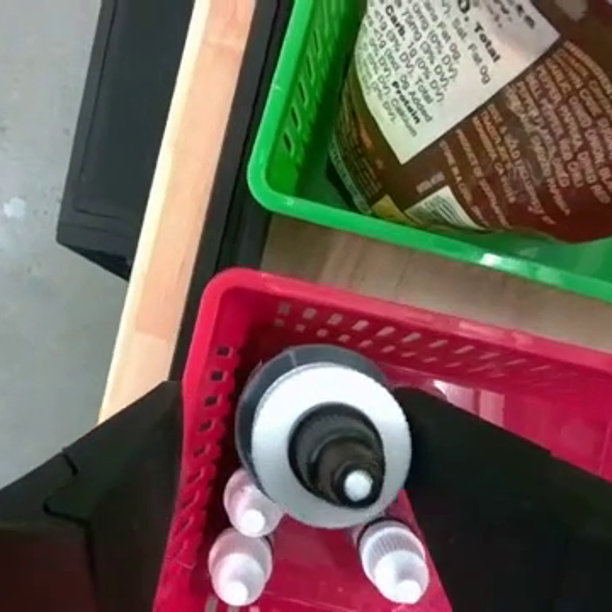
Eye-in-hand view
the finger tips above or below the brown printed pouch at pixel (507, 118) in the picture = below
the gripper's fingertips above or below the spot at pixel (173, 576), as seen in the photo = above
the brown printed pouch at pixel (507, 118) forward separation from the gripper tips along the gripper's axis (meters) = 0.015
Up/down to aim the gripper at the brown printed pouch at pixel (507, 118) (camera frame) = up
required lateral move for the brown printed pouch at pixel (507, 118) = right
